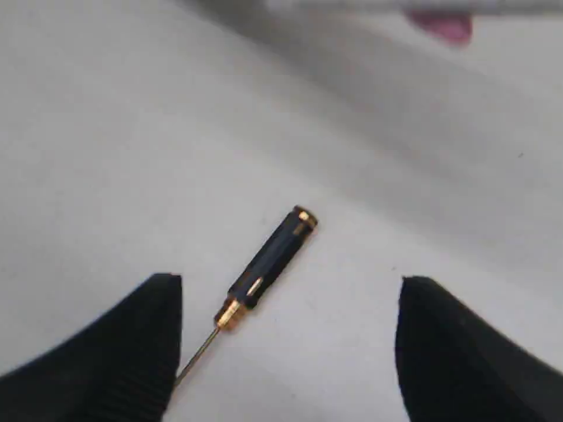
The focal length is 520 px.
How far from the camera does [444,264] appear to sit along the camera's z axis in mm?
314

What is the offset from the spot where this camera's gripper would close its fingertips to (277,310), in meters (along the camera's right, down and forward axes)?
(-0.005, 0.036, 0.195)

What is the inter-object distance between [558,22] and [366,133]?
0.513 feet

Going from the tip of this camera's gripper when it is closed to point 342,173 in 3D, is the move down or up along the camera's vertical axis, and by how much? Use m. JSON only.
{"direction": "up", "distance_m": 0.048}

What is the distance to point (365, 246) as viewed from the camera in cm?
32.4

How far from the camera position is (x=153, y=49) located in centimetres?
39.6

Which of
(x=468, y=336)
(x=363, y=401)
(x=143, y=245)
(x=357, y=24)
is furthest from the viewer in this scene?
(x=357, y=24)

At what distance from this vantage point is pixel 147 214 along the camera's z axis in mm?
350

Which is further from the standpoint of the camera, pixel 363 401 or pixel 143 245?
pixel 143 245

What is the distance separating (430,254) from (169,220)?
0.549 ft

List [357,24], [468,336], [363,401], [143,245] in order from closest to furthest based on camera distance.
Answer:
[468,336] → [363,401] → [143,245] → [357,24]

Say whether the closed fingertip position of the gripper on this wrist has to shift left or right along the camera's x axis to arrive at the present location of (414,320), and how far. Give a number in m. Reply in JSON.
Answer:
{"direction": "right", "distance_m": 0.025}

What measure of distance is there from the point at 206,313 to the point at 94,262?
84 millimetres

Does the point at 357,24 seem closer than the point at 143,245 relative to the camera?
No

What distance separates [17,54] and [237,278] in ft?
0.856

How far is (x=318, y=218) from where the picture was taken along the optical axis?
334mm

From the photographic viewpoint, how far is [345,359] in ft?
0.993

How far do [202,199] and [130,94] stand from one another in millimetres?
104

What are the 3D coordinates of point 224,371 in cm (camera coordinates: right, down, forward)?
(-3.3, 9.4, 30.8)

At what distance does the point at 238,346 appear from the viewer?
31.2 centimetres

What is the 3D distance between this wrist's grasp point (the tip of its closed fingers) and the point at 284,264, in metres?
0.195

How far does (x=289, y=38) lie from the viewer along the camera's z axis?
0.385 metres

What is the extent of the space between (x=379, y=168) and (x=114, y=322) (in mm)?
270

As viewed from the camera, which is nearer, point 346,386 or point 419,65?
point 346,386

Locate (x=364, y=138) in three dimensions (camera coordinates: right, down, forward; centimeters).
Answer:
(5.5, -4.9, 35.0)

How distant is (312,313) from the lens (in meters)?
0.314

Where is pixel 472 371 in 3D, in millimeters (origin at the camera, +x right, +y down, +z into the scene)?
(28, 24, 79)
